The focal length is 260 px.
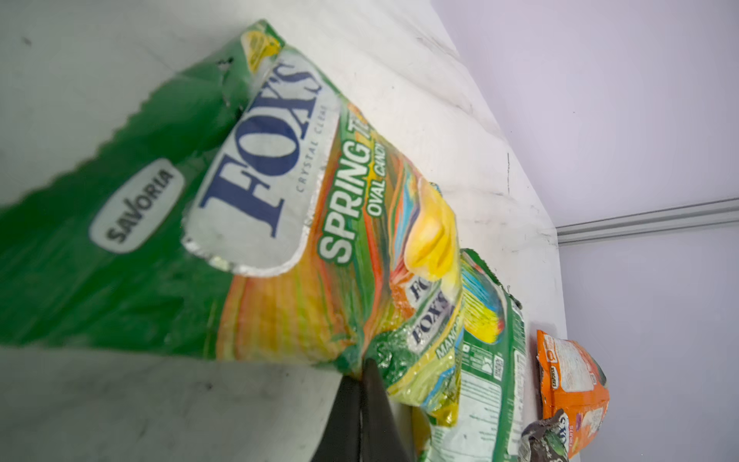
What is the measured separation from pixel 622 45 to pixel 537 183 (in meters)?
0.231

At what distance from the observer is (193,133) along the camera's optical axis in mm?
79

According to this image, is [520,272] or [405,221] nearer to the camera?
[405,221]

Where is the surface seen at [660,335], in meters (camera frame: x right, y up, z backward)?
(0.501, -0.170, -0.434)

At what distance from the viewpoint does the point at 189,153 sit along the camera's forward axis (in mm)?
77

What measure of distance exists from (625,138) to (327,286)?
51.9cm

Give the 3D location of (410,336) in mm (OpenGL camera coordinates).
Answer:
(19, -39, -100)

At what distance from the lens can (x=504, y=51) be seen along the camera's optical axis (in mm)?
325

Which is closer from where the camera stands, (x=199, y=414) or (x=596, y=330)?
(x=199, y=414)

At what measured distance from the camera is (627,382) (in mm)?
438

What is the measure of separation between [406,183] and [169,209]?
0.265 ft

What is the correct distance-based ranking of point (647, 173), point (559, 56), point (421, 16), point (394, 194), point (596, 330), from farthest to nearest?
point (596, 330) → point (647, 173) → point (559, 56) → point (421, 16) → point (394, 194)

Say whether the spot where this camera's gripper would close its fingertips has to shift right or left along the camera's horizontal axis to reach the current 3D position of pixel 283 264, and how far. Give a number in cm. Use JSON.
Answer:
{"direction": "left", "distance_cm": 2.1}

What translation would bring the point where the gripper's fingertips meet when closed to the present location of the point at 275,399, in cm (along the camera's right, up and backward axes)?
(-3.3, -1.2, -0.7)

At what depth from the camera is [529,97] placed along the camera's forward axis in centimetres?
36.3

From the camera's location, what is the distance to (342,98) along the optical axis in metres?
0.105

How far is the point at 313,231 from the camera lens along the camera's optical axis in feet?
0.259

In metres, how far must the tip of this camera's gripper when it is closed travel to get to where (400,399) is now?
0.020

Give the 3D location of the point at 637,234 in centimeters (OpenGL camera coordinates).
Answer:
(54.1, -1.3, -50.8)

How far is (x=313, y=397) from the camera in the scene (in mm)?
113

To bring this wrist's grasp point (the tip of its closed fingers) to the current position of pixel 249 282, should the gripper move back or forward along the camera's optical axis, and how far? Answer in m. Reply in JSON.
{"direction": "back", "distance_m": 0.028}

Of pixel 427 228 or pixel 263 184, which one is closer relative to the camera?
pixel 263 184

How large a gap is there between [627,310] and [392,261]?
0.623m

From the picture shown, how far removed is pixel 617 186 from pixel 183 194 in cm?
63.2

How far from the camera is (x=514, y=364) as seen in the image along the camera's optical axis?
0.584ft

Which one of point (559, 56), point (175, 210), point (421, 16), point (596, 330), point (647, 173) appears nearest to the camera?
point (175, 210)

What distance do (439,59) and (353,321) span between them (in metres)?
0.280
